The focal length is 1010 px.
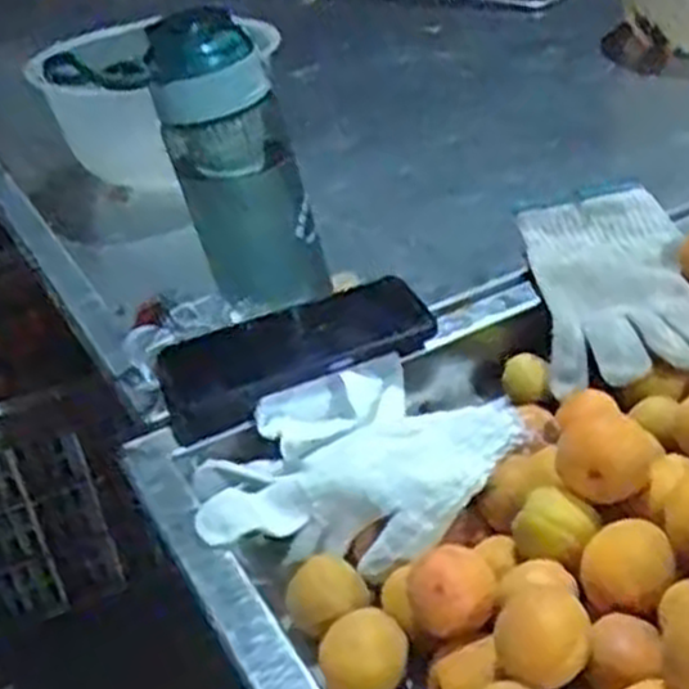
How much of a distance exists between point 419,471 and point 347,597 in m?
0.076

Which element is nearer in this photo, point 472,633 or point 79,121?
point 472,633

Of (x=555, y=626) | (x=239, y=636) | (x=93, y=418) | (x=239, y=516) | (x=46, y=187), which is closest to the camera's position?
(x=555, y=626)

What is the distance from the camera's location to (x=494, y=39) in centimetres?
123.0

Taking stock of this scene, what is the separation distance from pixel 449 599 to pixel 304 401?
18.9cm

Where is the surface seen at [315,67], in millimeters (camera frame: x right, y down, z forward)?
(-34, -328, 1203)

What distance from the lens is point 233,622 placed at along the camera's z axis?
19.09 inches

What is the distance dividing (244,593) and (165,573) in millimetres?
715

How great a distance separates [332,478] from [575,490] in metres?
0.133

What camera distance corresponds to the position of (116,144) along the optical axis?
46.73 inches

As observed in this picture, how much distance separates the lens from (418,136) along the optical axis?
41.60 inches

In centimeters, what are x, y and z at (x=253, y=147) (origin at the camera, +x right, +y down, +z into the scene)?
(-5.9, -13.0, 67.3)

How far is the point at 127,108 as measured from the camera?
1103 mm

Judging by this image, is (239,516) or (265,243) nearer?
(239,516)

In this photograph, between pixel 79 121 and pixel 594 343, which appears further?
pixel 79 121

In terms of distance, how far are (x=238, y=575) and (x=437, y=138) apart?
2.125 feet

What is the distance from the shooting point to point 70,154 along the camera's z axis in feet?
4.090

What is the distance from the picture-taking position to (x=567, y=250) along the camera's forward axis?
702 mm

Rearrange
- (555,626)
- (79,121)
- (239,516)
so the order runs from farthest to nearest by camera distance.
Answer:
(79,121) → (239,516) → (555,626)

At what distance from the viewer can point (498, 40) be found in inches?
48.23

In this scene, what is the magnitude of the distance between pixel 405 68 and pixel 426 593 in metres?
0.832

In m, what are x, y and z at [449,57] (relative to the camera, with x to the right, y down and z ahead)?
(0.126, -0.345, 1.207)

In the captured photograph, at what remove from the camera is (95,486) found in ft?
3.616
